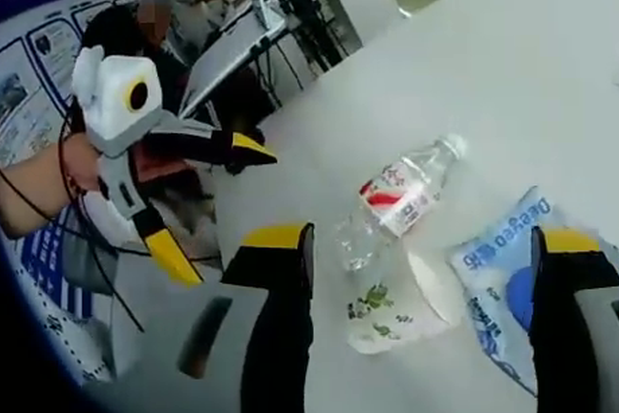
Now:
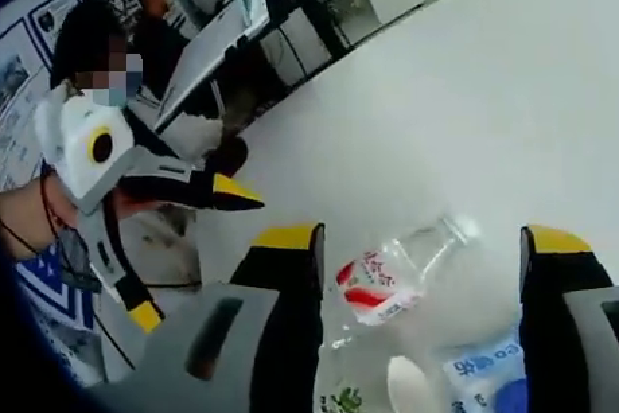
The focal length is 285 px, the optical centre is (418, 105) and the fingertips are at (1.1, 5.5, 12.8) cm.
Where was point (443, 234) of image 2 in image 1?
[443, 150]
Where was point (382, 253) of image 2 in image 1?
[397, 165]
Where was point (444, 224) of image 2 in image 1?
[442, 143]
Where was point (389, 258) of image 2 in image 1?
[402, 168]
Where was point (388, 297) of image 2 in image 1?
[403, 196]
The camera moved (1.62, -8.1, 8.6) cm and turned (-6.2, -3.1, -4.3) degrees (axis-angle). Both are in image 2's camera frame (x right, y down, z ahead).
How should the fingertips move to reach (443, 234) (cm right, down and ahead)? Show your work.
Same point in image 1: (443, 150)
Lens distortion: too large to triangulate
Estimated depth ≈ 19.5 cm
Right of the camera ≈ 1.9 cm
Down from the camera ≈ 9.6 cm
Offset = (right, down, depth) - fingertips = (1.9, 9.6, 19.5) - (1.1, 5.5, 12.8) = (0.8, 4.1, 6.7) cm
Between the fingers? no
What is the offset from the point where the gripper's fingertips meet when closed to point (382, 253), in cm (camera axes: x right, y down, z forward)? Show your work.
Same point in image 1: (397, 165)
Lens distortion: too large to triangulate
Estimated depth ≈ 18.7 cm
Right of the camera ≈ -2.6 cm
Down from the camera ≈ 10.9 cm
Offset = (right, down, depth) - fingertips = (-2.6, 10.9, 18.7) - (1.1, 5.5, 12.8) = (-3.7, 5.4, 5.9) cm
Between the fingers? no
